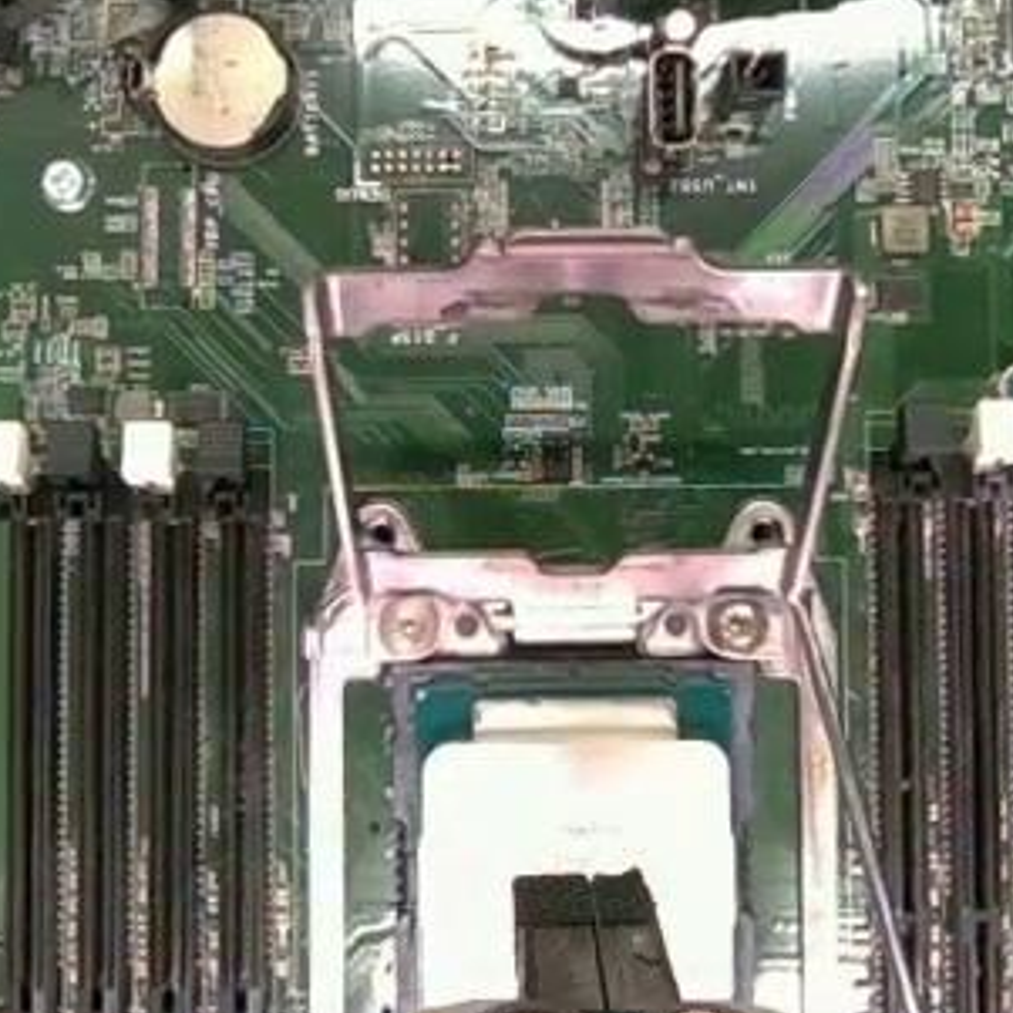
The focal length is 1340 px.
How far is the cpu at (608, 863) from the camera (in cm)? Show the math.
True span ≈ 4.4 cm
Opposite edges: (418, 871), (734, 859)
Span in pixels = sqrt((734 - 418)^2 + (871 - 859)^2) = 316 px
Distance = focal length * true span / span in pixels = 1340 * 4.4 / 316 = 18.7 cm
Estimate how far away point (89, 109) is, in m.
0.20
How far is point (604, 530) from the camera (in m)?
0.20
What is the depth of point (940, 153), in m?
0.20
